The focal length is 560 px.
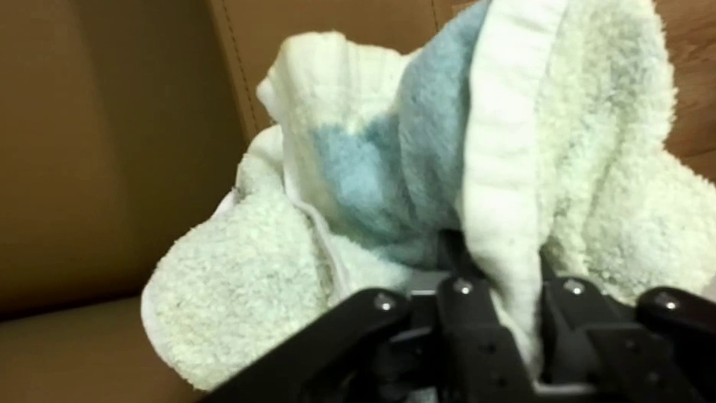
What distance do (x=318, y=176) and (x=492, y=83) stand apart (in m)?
0.058

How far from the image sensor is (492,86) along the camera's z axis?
0.433ft

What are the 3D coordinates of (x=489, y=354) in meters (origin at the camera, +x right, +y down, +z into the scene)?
(0.023, 0.026, 0.095)

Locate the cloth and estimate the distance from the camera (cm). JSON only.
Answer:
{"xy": [607, 114], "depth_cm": 14.1}

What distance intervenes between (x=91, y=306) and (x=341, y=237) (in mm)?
562

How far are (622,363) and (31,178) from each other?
1.879 feet

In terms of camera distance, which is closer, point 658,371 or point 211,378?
point 658,371

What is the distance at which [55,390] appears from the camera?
48.4cm

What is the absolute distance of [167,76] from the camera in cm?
49.3

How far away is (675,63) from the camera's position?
0.869m

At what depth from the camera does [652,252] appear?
139mm

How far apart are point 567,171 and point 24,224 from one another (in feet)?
1.857

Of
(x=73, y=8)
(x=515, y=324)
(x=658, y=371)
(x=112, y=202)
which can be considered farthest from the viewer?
(x=112, y=202)

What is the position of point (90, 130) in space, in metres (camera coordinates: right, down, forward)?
(-0.238, -0.063, 0.518)

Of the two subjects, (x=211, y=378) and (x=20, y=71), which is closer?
(x=211, y=378)

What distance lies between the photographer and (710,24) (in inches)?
33.51

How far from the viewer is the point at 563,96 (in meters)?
0.138

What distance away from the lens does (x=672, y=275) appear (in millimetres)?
138
